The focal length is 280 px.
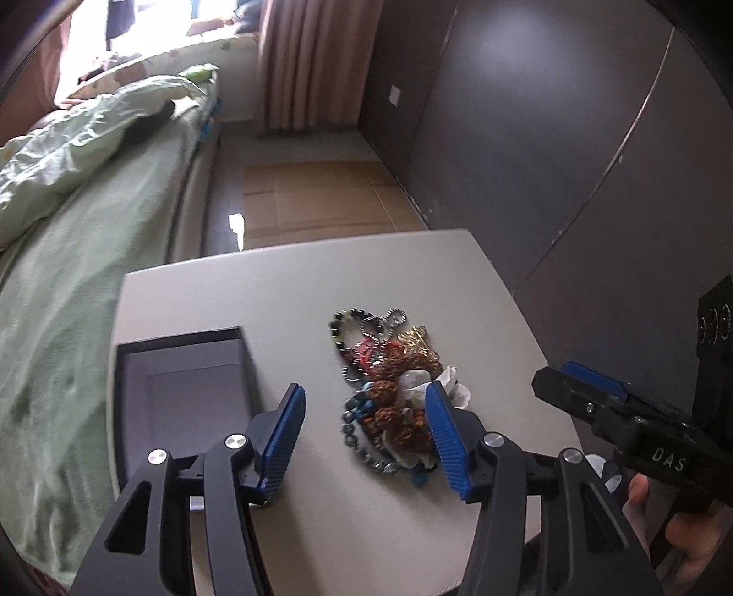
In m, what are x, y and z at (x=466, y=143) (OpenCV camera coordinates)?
(0.323, -0.548, 0.746)

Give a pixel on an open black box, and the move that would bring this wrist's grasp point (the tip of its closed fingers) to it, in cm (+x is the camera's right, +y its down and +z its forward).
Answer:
[183,394], offset (-13.9, 2.7, 4.6)

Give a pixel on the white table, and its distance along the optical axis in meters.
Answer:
(320, 284), 0.261 meters

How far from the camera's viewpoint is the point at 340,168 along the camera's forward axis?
119.8 centimetres

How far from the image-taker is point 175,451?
0.497ft

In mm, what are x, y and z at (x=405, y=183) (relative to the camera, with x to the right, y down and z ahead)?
(175, -580, 1156)

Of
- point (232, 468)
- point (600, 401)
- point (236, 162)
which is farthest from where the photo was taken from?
point (236, 162)

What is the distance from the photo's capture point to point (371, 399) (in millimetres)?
193

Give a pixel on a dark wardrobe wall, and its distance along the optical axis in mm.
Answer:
[549,138], 469 mm

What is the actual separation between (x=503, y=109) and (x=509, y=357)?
0.727 meters

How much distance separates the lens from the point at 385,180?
1200 mm

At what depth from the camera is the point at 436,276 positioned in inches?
11.51

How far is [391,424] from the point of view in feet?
0.586

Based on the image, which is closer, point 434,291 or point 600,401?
point 600,401

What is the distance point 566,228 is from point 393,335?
0.561m

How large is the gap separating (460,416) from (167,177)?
0.575 meters

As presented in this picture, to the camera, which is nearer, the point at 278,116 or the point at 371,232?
the point at 371,232

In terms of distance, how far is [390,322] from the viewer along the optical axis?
0.824 ft

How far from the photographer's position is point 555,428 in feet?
0.703

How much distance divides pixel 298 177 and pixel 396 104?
574mm
